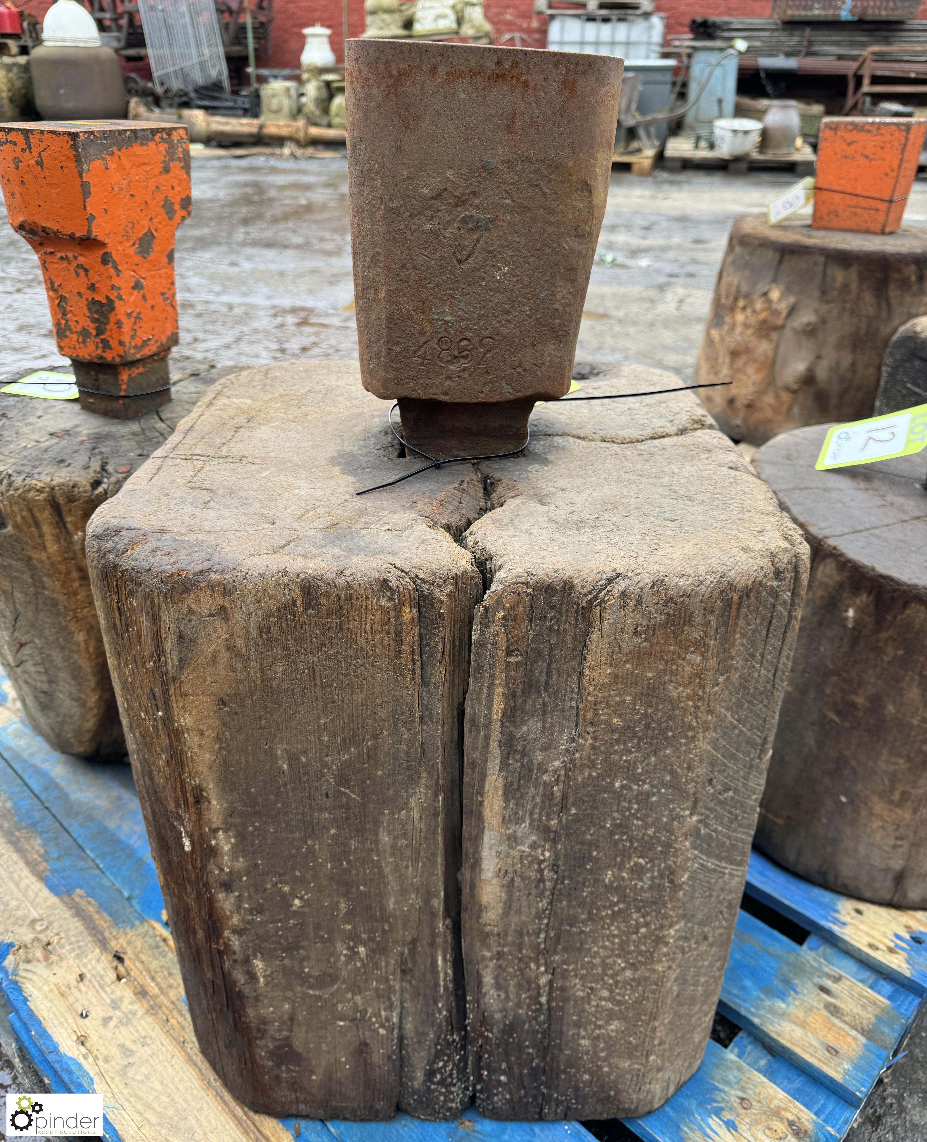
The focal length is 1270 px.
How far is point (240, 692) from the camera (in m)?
0.81
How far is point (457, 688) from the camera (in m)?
0.84
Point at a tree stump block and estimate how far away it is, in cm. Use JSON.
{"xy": [390, 750], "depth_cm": 83.5}
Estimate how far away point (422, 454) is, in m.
0.95
